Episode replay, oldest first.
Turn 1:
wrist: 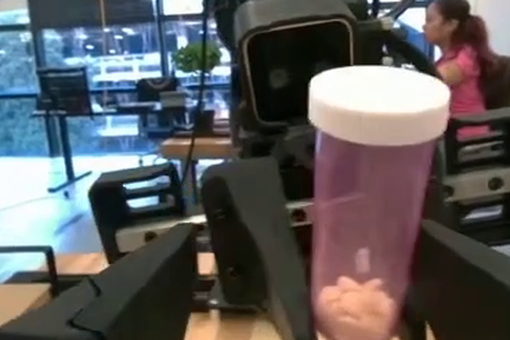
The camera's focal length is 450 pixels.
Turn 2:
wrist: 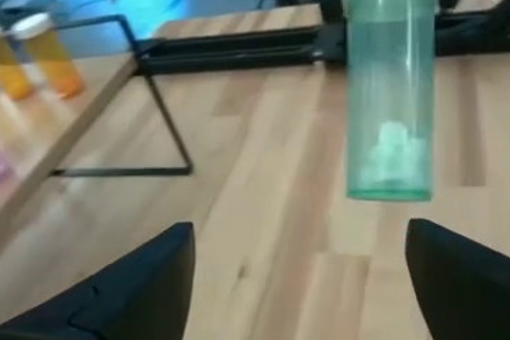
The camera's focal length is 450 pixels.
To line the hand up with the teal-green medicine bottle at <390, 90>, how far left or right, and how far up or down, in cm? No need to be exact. 2 centimeters to the right and 3 centimeters up, roughly.
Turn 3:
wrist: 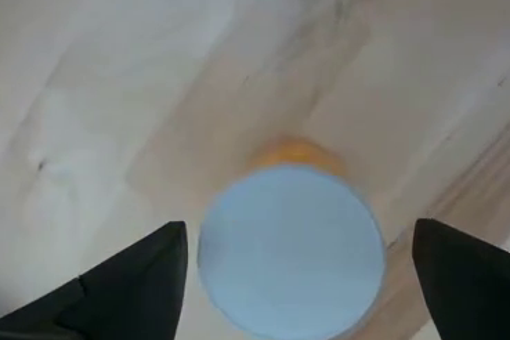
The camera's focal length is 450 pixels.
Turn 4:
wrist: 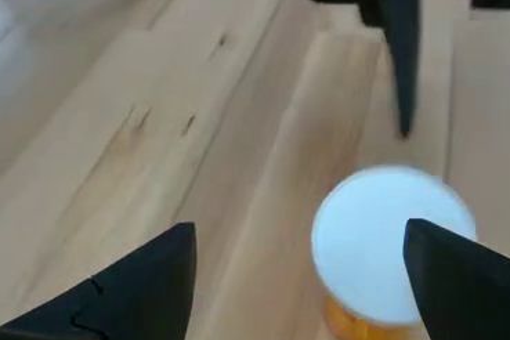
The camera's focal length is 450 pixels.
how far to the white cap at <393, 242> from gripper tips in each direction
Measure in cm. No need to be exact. I'd say 3 centimeters to the right, 1 centimeter down and 2 centimeters forward.
